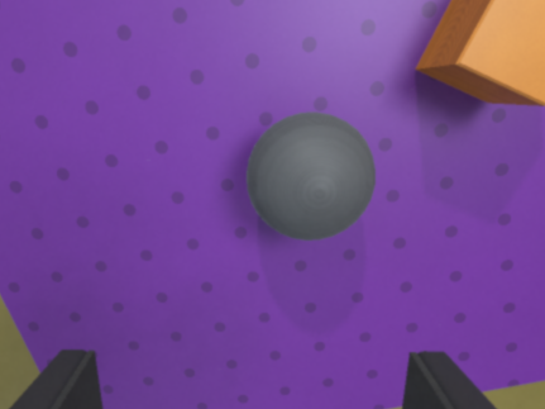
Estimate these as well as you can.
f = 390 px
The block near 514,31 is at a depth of 18.4 cm.
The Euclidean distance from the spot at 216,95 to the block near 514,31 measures 14.4 cm.
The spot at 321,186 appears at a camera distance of 17.8 cm.
